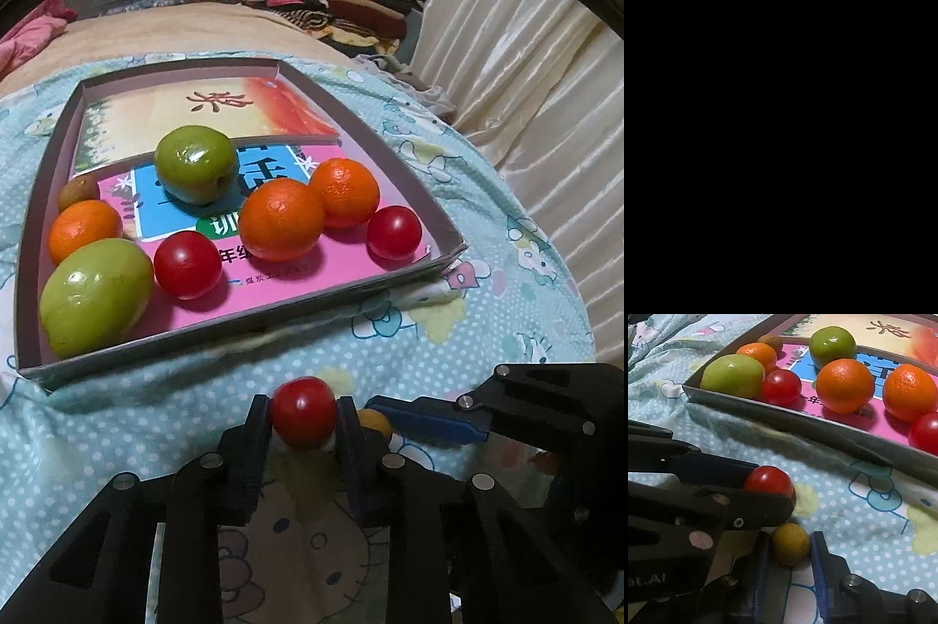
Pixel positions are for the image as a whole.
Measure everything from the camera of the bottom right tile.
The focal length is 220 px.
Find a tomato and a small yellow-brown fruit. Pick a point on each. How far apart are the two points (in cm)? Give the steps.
Tomato: at (768, 479), depth ≈ 11.9 cm
Small yellow-brown fruit: at (790, 544), depth ≈ 10.8 cm
Difference across the image ≈ 3.5 cm
Depth difference = 11.9 - 10.8 = 1.1 cm
Distance = √(difference across the image² + depth difference²) = √(3.5² + 1.1²) = 3.7 cm
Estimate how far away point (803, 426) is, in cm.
12.1
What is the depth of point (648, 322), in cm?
25.9
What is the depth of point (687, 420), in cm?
16.5
